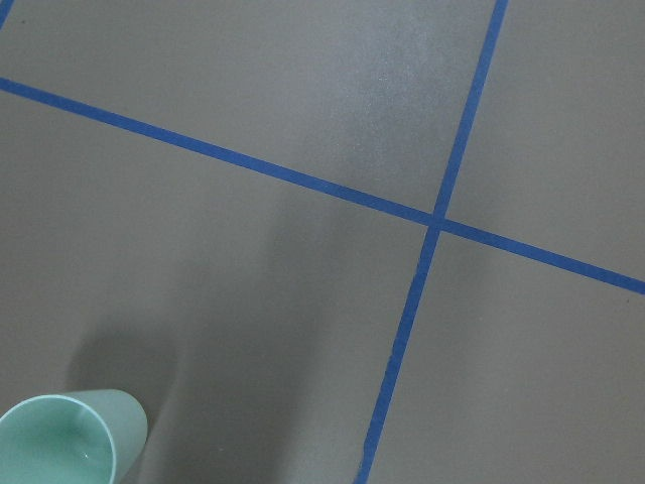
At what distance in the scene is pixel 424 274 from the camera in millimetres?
366

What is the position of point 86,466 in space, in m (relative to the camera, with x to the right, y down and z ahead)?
(-0.170, 0.162, 0.332)

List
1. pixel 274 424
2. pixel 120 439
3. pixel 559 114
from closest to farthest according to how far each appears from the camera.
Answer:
1. pixel 120 439
2. pixel 274 424
3. pixel 559 114

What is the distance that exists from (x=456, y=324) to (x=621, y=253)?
146 millimetres

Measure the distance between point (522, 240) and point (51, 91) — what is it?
1.323 feet

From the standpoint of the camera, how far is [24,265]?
1.187ft

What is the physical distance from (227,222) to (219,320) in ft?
0.252

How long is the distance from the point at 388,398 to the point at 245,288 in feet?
0.452

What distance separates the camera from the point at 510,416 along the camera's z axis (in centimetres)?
35.1

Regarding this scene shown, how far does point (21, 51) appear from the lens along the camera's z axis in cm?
38.8

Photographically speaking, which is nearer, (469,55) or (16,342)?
(16,342)

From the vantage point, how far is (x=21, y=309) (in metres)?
0.357

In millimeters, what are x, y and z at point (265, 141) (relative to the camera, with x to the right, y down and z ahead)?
(-47, -81, 380)

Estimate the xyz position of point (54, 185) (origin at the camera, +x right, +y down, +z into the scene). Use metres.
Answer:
(-0.214, -0.044, 0.372)

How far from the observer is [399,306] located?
1.189 feet

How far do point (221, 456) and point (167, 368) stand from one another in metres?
0.076

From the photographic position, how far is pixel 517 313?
363 mm

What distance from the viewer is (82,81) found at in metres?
0.385

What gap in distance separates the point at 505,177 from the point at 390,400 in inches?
7.86

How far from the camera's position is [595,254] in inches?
14.58

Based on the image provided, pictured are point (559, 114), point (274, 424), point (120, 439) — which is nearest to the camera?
point (120, 439)

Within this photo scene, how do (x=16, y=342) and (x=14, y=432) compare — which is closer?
(x=14, y=432)

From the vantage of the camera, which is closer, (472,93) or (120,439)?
(120,439)
